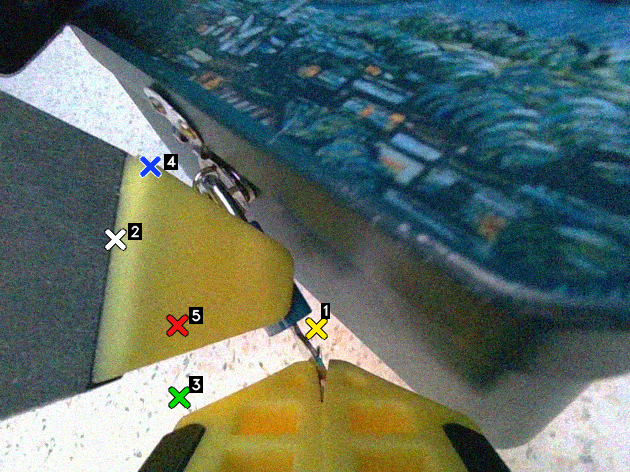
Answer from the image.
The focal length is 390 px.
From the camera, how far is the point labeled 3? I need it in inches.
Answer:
6.5 inches.
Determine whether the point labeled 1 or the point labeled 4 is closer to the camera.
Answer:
The point labeled 4.
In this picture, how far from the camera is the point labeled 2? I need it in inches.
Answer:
2.1 inches.
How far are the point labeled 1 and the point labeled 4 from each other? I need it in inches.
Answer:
4.3 inches.
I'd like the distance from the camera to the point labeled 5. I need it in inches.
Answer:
2.3 inches.
